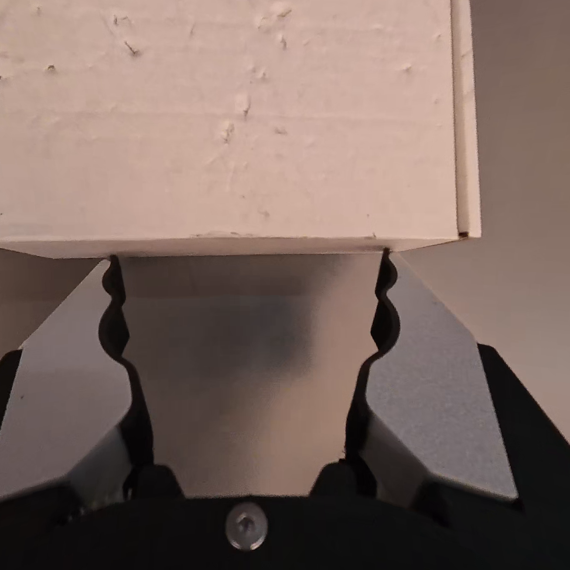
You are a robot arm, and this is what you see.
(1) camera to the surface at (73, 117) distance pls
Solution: 9.5 cm
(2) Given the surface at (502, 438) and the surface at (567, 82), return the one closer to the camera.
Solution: the surface at (502, 438)
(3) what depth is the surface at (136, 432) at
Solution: 7.0 cm
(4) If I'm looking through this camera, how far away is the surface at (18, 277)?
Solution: 13.9 cm
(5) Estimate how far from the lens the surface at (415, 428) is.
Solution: 7.1 cm
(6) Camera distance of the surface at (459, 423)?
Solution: 7.2 cm
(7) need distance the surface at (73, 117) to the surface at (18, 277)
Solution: 8.2 cm
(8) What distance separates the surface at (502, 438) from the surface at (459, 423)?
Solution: 0.7 cm
